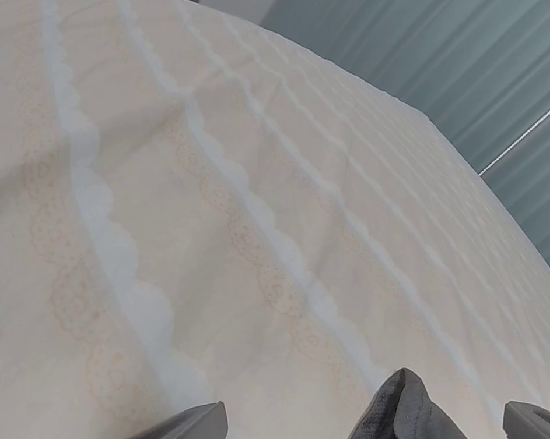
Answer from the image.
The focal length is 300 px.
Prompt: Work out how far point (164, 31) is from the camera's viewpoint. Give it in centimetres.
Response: 27.0 centimetres

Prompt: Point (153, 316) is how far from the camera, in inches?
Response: 4.1 inches

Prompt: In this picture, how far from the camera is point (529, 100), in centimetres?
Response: 93.4 centimetres

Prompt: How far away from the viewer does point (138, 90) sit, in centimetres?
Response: 18.7 centimetres

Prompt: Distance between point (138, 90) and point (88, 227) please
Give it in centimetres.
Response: 11.1 centimetres

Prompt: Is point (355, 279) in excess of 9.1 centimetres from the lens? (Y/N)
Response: Y

